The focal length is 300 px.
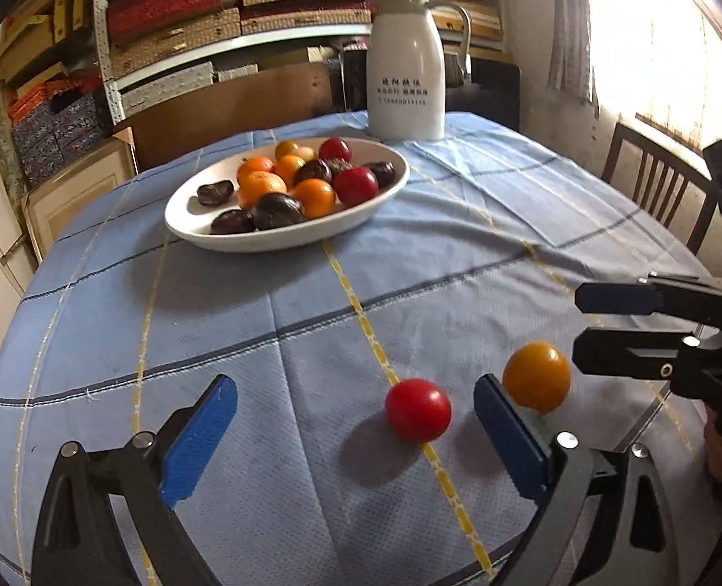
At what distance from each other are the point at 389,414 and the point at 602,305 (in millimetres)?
135

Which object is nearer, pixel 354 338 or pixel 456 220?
pixel 354 338

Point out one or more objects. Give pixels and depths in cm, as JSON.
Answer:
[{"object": "tablecloth", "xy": [311, 316], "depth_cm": 18.8}]

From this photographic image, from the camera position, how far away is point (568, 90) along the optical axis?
0.88 metres

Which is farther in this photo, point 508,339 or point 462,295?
point 462,295

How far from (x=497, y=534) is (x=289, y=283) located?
200 millimetres

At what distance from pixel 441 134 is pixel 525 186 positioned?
0.691 ft

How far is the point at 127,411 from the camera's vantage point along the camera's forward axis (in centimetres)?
13.5

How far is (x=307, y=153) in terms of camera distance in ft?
1.05

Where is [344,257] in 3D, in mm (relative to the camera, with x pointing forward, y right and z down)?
(227, -13, -27)

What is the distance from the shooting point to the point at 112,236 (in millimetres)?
299

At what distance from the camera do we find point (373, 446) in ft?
0.42

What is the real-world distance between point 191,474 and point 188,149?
1.22 meters

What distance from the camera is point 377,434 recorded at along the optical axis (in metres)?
0.13

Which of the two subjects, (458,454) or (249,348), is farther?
(249,348)

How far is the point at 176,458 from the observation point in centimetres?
5.9

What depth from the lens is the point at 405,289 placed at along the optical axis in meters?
0.20

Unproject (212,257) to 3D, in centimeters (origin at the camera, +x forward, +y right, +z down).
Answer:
(24.0, -13.1, -3.1)
